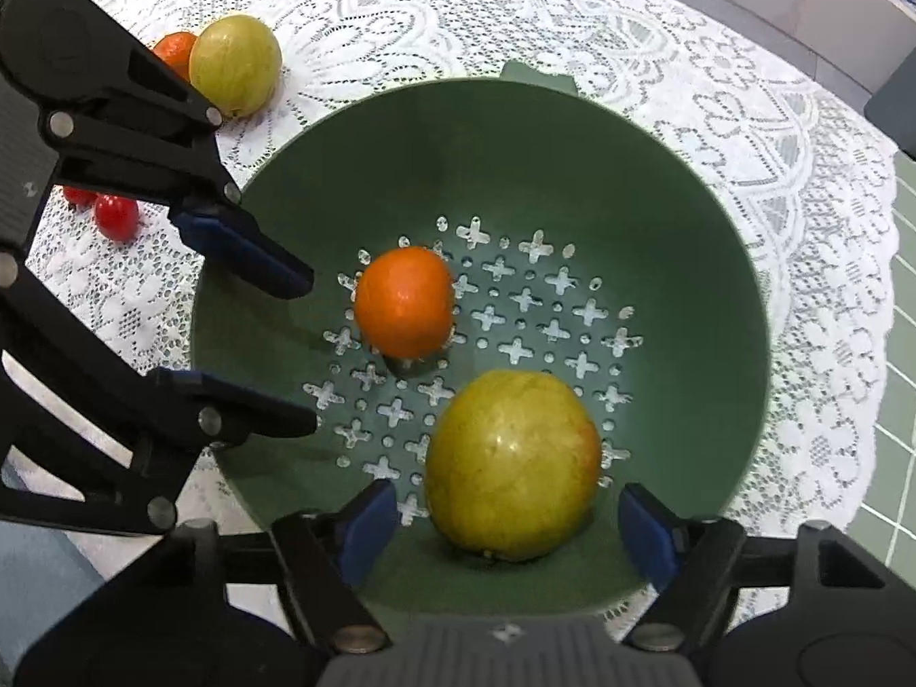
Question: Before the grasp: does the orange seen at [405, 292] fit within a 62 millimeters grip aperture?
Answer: yes

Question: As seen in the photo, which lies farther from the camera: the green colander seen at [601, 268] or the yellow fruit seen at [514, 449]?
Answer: The green colander is further away.

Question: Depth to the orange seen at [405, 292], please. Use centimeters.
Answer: Depth: 19.3 centimeters.

